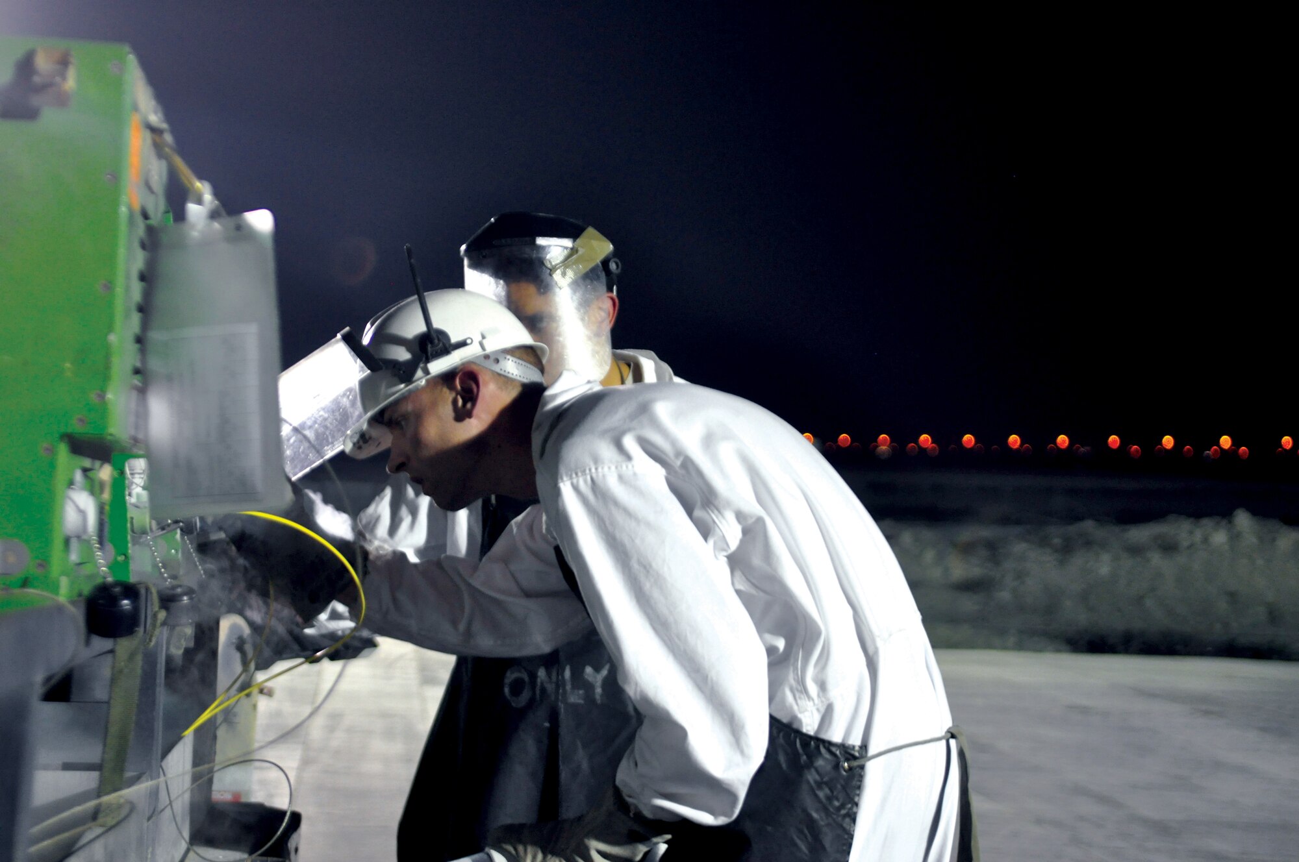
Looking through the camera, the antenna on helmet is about 2.30 m away.
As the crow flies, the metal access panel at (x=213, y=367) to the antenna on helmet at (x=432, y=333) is 0.53 m.
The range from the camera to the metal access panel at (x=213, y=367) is 1.80 m.
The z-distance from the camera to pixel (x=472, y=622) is 2.42 m.
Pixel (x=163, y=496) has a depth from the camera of 1.81 m.
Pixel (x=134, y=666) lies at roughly 1.83 m from the camera.
